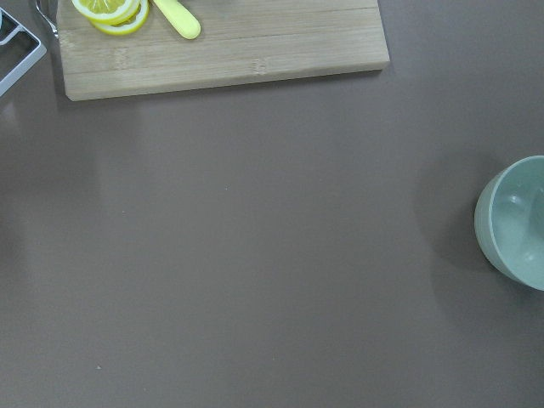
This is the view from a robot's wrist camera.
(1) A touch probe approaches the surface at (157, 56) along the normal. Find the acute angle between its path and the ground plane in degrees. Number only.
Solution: 88
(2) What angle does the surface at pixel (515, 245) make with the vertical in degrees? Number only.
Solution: 85
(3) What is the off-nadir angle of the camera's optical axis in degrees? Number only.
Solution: 12
